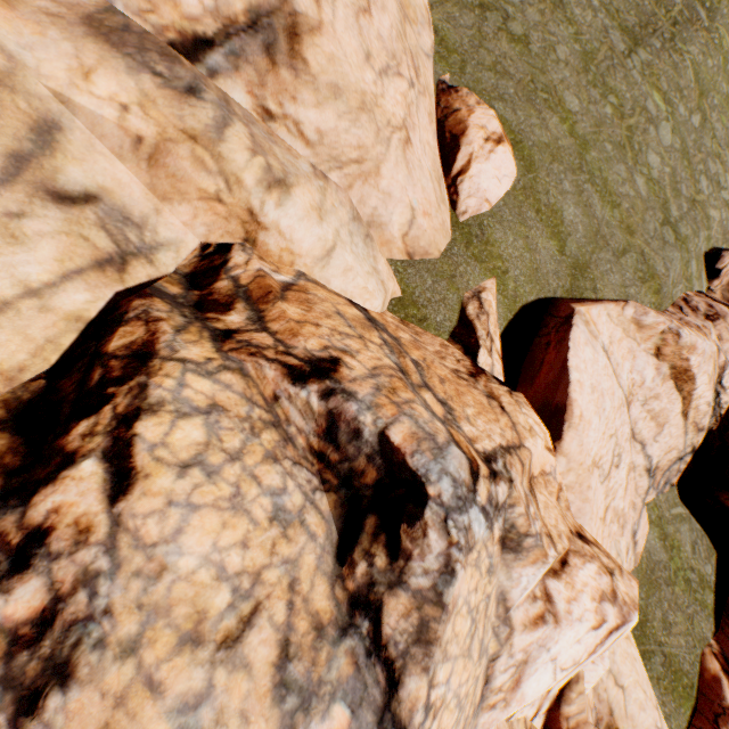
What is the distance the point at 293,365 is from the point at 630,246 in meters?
12.9

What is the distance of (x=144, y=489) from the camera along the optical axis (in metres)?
2.51

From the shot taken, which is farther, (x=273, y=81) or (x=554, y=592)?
(x=273, y=81)

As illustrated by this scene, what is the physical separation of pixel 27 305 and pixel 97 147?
2180 millimetres

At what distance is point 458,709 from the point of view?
320 centimetres

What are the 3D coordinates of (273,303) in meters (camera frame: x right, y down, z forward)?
(-1.07, -0.72, 4.32)

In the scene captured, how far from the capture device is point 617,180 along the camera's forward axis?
12180 millimetres

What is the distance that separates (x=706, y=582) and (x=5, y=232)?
1835cm

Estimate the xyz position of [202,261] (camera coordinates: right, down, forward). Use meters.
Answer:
(-2.16, -1.37, 4.84)

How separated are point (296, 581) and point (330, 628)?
43 cm

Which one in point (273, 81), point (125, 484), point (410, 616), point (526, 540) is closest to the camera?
point (125, 484)

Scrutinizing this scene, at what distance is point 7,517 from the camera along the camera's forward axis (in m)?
2.24

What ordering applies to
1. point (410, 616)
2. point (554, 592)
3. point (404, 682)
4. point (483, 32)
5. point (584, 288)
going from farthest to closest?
point (483, 32), point (584, 288), point (554, 592), point (410, 616), point (404, 682)

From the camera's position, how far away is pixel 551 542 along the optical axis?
15.6ft

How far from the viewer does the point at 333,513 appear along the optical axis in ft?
11.5

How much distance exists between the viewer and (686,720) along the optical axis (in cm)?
948

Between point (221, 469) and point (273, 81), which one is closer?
point (221, 469)

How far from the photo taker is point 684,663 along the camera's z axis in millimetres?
10133

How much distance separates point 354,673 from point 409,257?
7.23m

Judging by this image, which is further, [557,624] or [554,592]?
[554,592]

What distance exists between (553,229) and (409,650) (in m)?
10.9

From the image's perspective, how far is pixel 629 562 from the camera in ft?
34.3

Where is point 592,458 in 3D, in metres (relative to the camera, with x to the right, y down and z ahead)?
(5.35, 2.20, 8.54)
